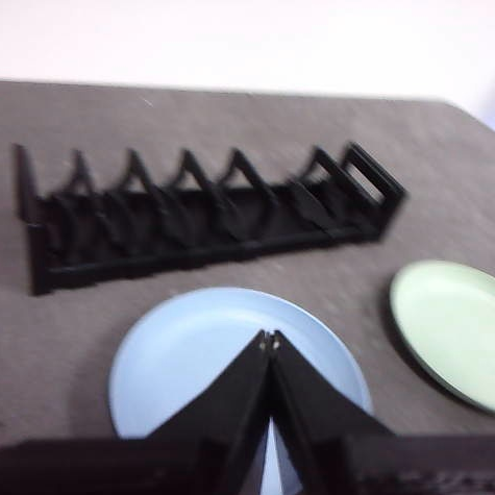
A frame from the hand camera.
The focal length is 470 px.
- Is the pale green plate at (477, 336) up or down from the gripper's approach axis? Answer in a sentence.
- For pointing at the pale green plate at (477, 336), the required vertical shift in the gripper frame is down.
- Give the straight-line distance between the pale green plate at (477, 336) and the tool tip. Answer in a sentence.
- Distance from the claw tips to the pale green plate at (477, 336) is estimated at 0.444 metres.
